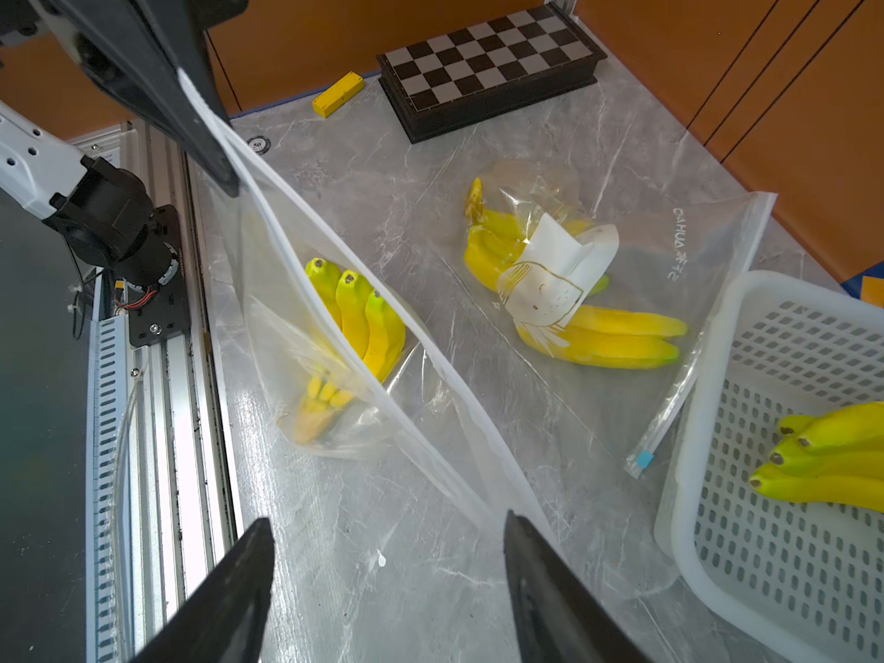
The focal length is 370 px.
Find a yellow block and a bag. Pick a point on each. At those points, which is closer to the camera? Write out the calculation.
Yellow block: pixel (348, 86), depth ~ 60.6 cm
Bag: pixel (610, 336), depth ~ 38.6 cm
Comparison: 38.6 < 60.6
Answer: bag
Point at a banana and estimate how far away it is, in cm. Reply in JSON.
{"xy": [828, 486], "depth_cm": 30.8}
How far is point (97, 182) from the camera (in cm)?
37.4
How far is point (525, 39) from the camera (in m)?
0.587
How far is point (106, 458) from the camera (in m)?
0.403
